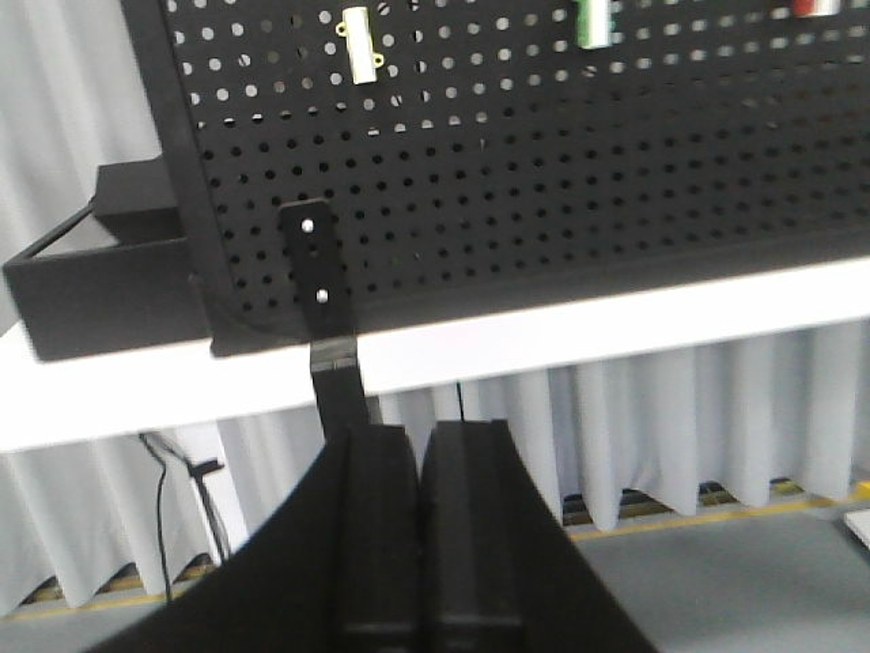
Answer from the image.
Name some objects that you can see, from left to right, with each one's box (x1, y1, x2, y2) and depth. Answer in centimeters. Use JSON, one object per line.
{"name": "black box", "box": [3, 158, 208, 361], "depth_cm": 44.5}
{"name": "black pegboard", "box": [125, 0, 870, 339], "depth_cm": 41.0}
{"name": "black metal bracket", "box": [280, 200, 370, 438], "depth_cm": 41.9}

